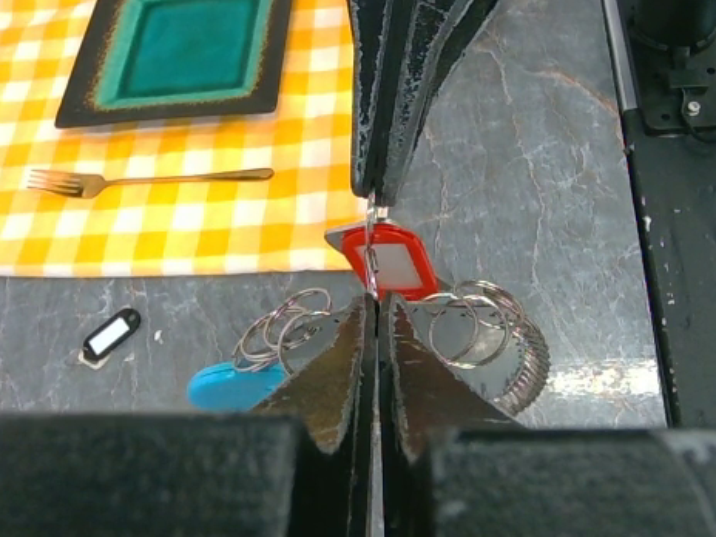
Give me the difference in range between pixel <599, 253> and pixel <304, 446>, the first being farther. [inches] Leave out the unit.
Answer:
14.8
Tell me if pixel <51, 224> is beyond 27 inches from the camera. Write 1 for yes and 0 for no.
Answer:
0
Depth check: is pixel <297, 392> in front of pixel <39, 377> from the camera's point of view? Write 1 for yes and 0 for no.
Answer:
1
